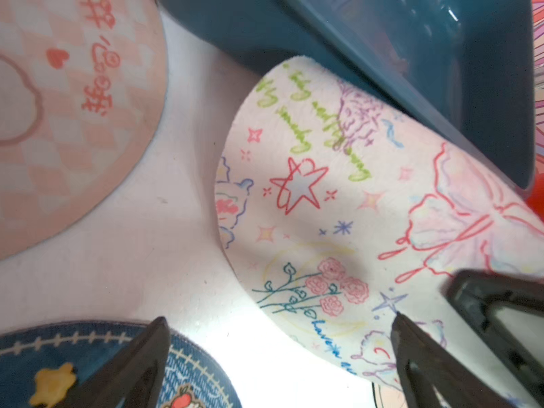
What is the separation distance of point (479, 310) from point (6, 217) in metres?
0.19

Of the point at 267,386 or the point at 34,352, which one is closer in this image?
the point at 34,352

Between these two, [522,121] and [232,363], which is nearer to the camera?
[232,363]

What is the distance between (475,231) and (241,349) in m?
0.13

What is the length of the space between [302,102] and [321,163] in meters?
0.03

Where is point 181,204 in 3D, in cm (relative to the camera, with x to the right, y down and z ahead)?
(-4.7, 0.0, 12.0)

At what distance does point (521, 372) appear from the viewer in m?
0.09

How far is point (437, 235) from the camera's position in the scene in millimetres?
95

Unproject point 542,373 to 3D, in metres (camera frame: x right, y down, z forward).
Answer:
(0.106, 0.063, 0.088)

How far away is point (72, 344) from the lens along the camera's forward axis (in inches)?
3.79

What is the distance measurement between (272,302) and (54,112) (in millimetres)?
130

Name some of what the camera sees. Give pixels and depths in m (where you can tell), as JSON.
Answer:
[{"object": "blue-rimmed coaster", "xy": [3, 364]}, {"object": "pale coaster", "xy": [339, 197], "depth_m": 0.100}]

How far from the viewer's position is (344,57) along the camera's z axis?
3.65 inches

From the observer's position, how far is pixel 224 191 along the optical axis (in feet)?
0.39

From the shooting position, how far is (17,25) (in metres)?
0.09

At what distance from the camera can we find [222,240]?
12.5 cm

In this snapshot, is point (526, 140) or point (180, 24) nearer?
point (180, 24)

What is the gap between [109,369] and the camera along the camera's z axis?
0.07 metres
